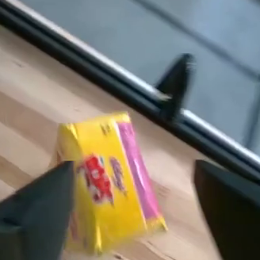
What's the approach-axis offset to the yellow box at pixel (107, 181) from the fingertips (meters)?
About 0.016m.
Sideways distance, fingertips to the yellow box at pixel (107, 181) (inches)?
Left 0.5in.
